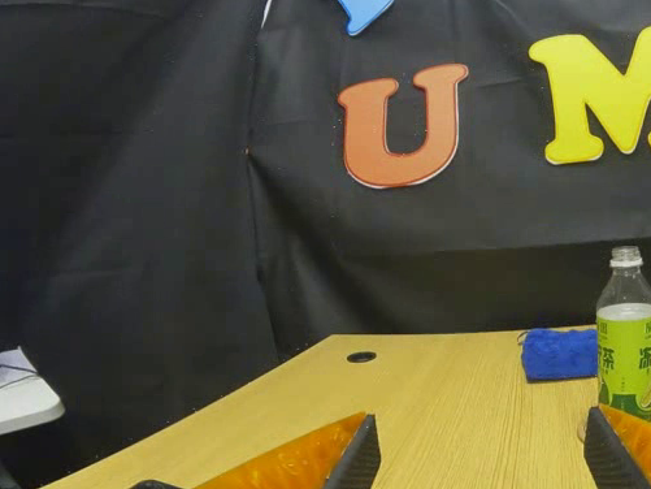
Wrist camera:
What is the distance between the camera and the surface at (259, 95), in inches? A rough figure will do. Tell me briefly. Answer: Roughly 40 inches.
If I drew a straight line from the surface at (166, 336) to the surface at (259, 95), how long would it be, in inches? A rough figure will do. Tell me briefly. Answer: Roughly 27 inches in a straight line.
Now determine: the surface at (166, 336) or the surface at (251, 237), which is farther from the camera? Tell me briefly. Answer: My answer is the surface at (251, 237).
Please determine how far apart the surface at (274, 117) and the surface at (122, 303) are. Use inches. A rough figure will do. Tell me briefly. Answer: Roughly 23 inches.
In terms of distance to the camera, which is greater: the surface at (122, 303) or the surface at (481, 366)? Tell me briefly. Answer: The surface at (122, 303) is more distant.
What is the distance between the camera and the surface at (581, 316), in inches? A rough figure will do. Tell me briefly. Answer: I'd say 24 inches.
